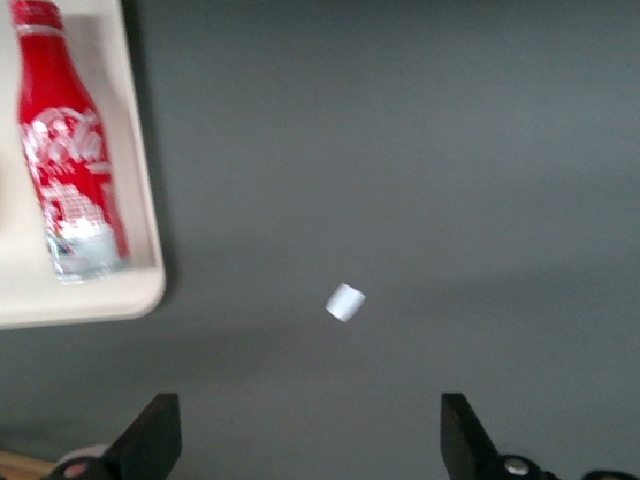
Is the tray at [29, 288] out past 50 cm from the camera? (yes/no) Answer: No.
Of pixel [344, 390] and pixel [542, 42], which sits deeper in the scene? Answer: Pixel [344, 390].
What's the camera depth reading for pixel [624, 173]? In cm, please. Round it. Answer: 36 cm.
